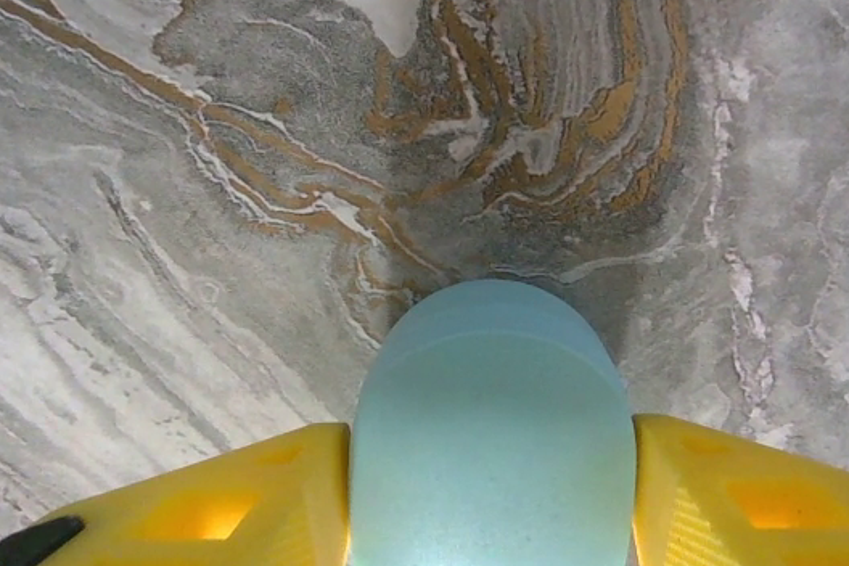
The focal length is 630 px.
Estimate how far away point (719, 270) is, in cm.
10.3
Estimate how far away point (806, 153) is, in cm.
9.7
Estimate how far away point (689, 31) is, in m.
0.09
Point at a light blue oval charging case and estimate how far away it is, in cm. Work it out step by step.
Location: (494, 442)
Edges: (352, 438), (634, 438)
Apparent size = 634 - 352 = 282 px
Real size: about 3.8 cm
Distance from the camera = focal length * real size / apparent size = 630 * 3.8 / 282 = 8.5 cm
